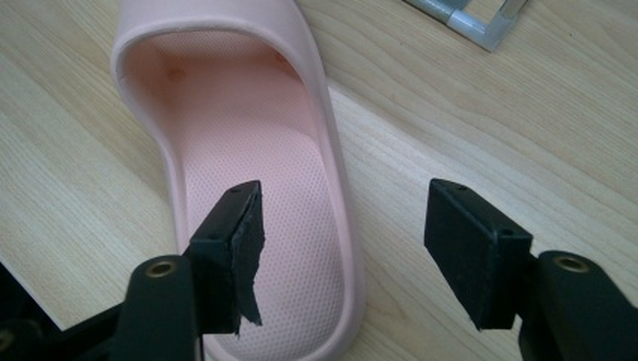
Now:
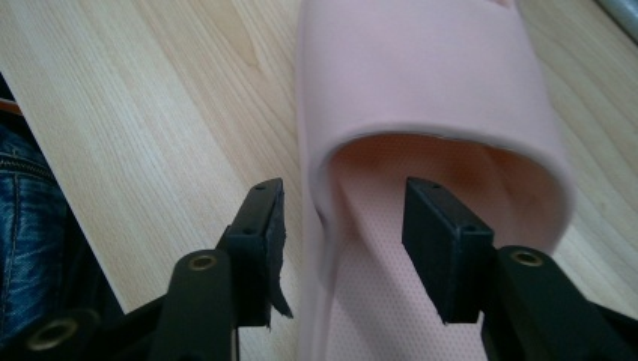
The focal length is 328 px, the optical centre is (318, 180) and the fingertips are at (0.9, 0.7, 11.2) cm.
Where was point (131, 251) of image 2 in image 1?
[29, 240]
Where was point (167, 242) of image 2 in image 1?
[62, 223]
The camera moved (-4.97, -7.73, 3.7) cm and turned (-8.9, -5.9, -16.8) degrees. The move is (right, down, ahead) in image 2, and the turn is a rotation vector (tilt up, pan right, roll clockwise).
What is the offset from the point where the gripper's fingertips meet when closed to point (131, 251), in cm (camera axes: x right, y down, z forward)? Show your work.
Match in image 1: (29, 240)
Lens distortion: small
Corrected for the turn = (29, 240) rotated by (8.9, 5.9, 16.8) degrees = (86, 112)
Shift in y = 112 - 251 = -139 px
Pixels from centre = 112 - 180 = -68 px
Depth = (focal length · move down - pixels from centre · move ahead) / shift = (328 · (-7.73) - (-68) · 3.7) / (-139) = (-2535.44 - (-251.6)) / (-139) = -2283.84 / (-139) = 16.4 cm
Right of the camera = (x - centre x) · depth / focal length = (131 - 318) · 16.4 / 328 = -9.3 cm
Down from the camera = (y - centre y) · depth / focal length = (251 - 180) · 16.4 / 328 = 3.5 cm
From the fingertips = (right, down, depth) - fingertips = (-9.3, 3.5, 16.4) - (0.9, 0.7, 11.2) = (-10.2, 2.8, 5.2) cm
Would closing now pinch that exact spot? no
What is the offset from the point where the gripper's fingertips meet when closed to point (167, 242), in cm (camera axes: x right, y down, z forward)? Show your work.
Match in image 1: (62, 223)
Lens distortion: small
Corrected for the turn = (62, 223) rotated by (8.9, 5.9, 16.8) degrees = (116, 105)
Shift in y = 105 - 242 = -137 px
Pixels from centre = 105 - 180 = -75 px
Depth = (focal length · move down - pixels from centre · move ahead) / shift = (328 · (-7.73) - (-75) · 3.7) / (-137) = (-2535.44 - (-277.5)) / (-137) = -2257.94 / (-137) = 16.5 cm
Right of the camera = (x - centre x) · depth / focal length = (167 - 318) · 16.5 / 328 = -7.6 cm
Down from the camera = (y - centre y) · depth / focal length = (242 - 180) · 16.5 / 328 = 3.1 cm
From the fingertips = (right, down, depth) - fingertips = (-7.6, 3.1, 16.5) - (0.9, 0.7, 11.2) = (-8.5, 2.4, 5.3) cm
Would closing now pinch that exact spot? no
